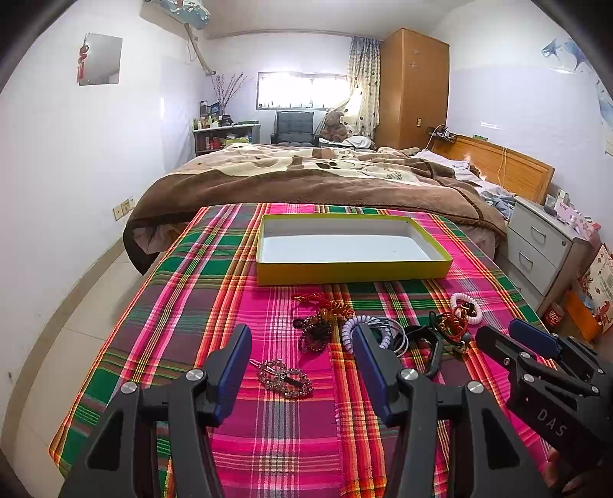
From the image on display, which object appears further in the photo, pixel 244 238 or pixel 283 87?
pixel 283 87

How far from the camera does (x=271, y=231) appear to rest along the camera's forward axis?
0.399 metres

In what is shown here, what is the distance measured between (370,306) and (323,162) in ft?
3.417

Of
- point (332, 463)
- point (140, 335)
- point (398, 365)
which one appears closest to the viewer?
point (398, 365)

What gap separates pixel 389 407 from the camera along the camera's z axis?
6.6cm

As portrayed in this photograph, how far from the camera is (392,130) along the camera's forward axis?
81.21 inches

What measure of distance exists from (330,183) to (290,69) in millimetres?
2537

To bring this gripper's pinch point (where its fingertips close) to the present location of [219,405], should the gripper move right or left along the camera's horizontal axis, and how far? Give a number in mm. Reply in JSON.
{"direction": "left", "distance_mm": 29}

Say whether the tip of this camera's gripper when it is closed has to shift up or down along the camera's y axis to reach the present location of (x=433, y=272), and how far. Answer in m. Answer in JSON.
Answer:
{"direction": "up", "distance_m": 0.027}

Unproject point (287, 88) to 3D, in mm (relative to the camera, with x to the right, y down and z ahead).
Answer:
(-210, -2270, 2348)

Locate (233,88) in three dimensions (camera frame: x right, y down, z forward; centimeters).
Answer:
(-89.2, -226.4, 224.2)

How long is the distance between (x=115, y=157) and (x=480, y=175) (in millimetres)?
2669

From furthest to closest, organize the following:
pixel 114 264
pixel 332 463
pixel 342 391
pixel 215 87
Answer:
pixel 215 87, pixel 114 264, pixel 342 391, pixel 332 463

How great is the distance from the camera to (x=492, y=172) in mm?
1214

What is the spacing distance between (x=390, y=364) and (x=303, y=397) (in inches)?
4.64

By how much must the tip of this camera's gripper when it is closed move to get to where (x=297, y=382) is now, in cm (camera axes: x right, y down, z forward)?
(-0.5, 6.3, 5.4)

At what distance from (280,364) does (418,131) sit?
253.0 centimetres

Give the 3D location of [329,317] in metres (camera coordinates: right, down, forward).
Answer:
(0.025, 0.049, 0.229)

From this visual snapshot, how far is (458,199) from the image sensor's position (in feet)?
2.886

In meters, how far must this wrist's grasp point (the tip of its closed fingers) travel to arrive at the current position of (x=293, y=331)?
0.106

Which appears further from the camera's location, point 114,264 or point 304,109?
point 304,109

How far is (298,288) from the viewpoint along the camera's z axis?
28.6cm

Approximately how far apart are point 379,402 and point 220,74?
3409 millimetres

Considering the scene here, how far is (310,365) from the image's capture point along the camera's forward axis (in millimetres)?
200

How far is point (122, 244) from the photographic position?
129.0 cm

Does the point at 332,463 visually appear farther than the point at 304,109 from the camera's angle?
No

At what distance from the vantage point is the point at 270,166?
3.378ft
